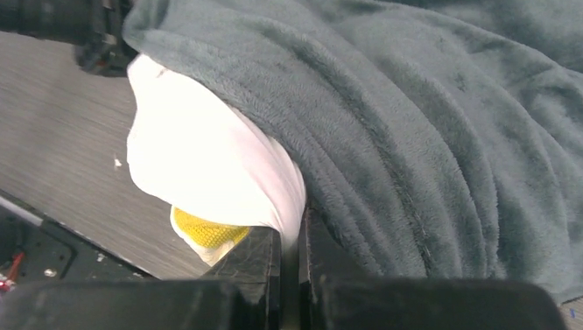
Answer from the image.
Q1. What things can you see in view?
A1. I can see a grey fleecy cloth, a white item with a yellow textured patch, dark gripper fingers, black mechanical parts and a wood-look surface.

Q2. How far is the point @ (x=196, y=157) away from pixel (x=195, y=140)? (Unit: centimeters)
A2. 0.7

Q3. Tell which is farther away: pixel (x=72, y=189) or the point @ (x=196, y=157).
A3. pixel (x=72, y=189)

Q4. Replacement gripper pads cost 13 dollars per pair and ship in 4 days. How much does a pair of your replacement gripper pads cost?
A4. 13 dollars

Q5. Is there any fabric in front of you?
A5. Yes, there is.

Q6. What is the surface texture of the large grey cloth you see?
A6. Soft and fuzzy, like fleece

